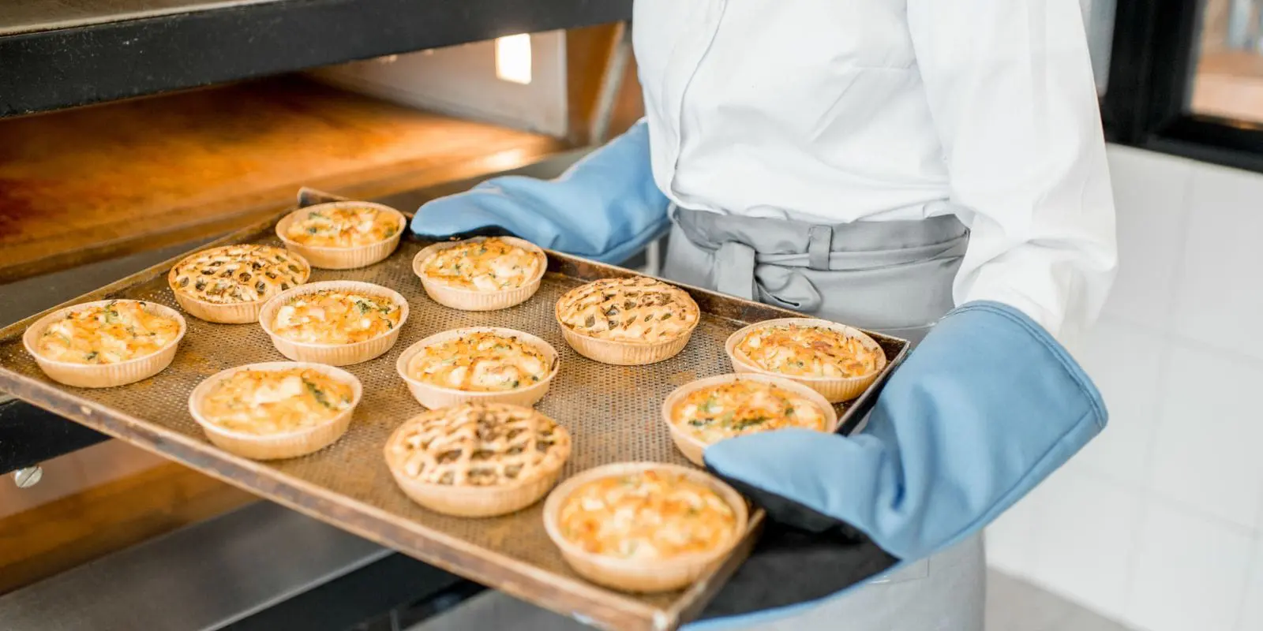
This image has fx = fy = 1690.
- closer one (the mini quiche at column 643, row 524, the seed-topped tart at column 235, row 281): The mini quiche.
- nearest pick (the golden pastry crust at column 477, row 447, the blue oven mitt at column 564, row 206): The golden pastry crust.
